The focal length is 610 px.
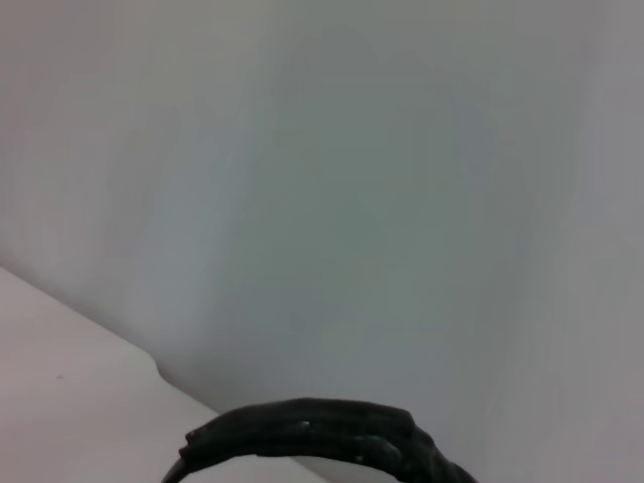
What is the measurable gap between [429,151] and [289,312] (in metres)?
0.186

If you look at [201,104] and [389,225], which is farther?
[201,104]

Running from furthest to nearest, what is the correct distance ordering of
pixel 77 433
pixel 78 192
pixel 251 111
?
pixel 78 192
pixel 251 111
pixel 77 433

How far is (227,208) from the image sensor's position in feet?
1.863

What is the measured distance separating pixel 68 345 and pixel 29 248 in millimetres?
200

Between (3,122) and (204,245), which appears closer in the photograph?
(204,245)

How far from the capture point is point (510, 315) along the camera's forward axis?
43.6cm

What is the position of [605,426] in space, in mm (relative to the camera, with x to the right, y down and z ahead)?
(183, 121, 407)

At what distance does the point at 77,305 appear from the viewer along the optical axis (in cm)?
68.4

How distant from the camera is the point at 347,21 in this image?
19.47 inches

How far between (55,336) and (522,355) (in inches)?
17.13

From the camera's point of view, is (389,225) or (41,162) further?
(41,162)

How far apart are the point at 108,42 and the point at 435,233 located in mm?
413

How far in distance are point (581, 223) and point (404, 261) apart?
131mm

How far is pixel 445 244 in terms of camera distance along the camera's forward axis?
45.8cm

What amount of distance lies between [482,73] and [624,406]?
245mm

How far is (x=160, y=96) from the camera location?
1.993ft

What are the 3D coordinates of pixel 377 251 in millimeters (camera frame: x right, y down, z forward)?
(39, 6, 488)

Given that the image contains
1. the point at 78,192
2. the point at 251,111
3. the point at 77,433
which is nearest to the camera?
the point at 77,433

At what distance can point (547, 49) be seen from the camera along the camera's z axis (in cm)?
41.6

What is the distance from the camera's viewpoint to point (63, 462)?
1.390 feet

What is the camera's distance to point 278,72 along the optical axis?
1.746 feet

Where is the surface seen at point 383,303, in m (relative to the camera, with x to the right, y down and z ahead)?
(0.044, 0.048, 0.487)
